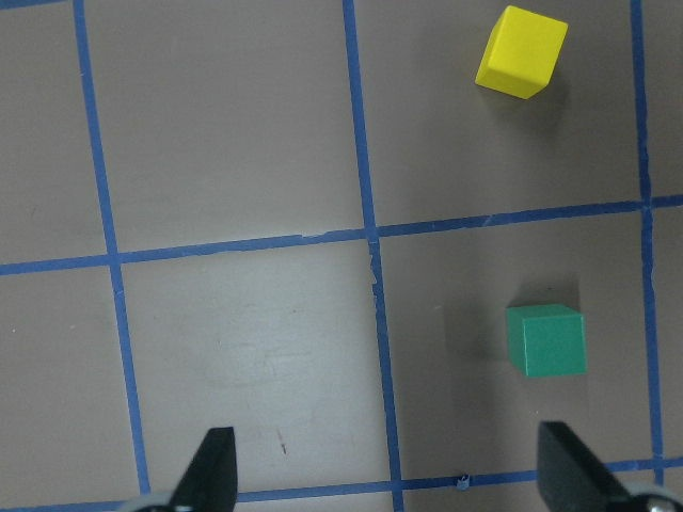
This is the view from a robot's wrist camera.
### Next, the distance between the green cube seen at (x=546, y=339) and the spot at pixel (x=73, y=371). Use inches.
about 17.0 inches

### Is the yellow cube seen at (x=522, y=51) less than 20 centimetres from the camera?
nope

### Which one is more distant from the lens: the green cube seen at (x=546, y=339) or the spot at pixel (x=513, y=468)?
the spot at pixel (x=513, y=468)

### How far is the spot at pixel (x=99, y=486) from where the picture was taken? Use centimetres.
about 48.1 centimetres

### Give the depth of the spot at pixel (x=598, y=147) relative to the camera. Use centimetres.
about 43.4 centimetres

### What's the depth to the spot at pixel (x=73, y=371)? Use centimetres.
about 47.3 centimetres

